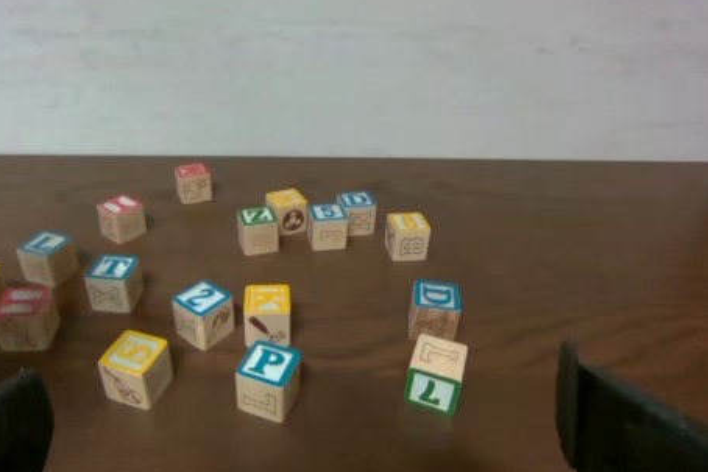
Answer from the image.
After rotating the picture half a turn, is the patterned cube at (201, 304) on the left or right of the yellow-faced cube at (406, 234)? Right
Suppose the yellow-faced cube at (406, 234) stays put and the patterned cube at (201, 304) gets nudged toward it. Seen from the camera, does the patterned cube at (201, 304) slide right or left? Right
